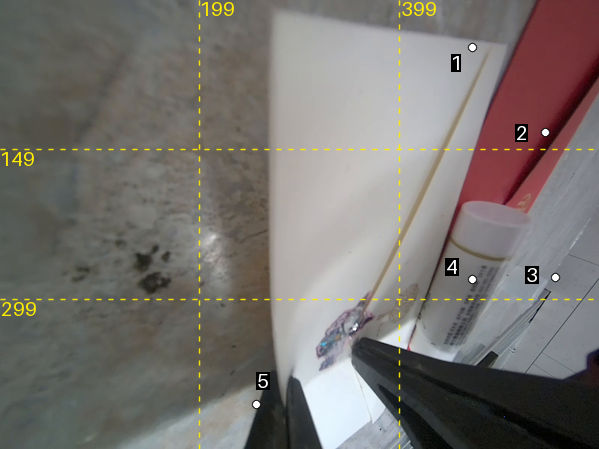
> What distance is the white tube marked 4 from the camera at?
126 millimeters
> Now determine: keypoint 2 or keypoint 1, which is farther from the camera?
keypoint 2
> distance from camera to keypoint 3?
537 millimeters
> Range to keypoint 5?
97 millimeters
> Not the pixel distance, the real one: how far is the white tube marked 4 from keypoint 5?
112 millimeters
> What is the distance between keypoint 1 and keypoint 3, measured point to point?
650 millimeters
